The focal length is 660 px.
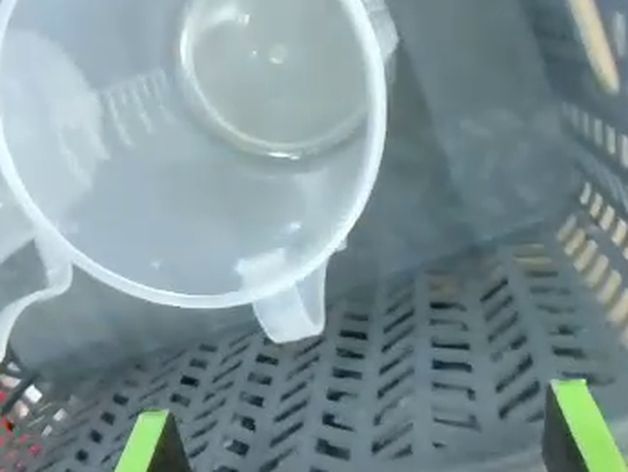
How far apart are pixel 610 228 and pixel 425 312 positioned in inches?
2.75

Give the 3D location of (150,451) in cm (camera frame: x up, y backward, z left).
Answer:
(-4.3, -12.4, 3.2)

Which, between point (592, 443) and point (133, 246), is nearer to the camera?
point (592, 443)

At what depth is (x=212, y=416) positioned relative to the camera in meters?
0.224

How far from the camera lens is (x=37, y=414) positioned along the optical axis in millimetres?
290

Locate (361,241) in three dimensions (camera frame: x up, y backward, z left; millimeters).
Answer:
(-2, -263, -19)

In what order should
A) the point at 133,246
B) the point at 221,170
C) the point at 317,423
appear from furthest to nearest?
the point at 221,170 > the point at 317,423 > the point at 133,246

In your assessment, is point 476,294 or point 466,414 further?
point 476,294

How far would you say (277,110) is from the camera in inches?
9.80

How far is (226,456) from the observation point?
0.644 ft

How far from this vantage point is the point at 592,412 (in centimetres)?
11.6

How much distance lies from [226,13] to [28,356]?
0.655 feet

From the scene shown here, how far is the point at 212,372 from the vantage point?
25.4cm

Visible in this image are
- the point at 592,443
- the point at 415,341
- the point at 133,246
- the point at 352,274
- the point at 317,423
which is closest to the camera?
the point at 592,443

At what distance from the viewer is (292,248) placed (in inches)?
6.33

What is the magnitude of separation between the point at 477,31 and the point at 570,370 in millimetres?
126

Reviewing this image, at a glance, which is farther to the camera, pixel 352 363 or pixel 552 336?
pixel 352 363

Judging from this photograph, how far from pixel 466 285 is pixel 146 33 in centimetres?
15.1

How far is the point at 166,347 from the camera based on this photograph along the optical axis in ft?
0.967

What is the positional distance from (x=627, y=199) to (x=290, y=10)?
13.6cm

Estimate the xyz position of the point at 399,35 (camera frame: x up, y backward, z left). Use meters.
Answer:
(0.073, -0.232, -0.031)

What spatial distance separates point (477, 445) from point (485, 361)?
0.035m

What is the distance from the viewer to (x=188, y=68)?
9.80 inches
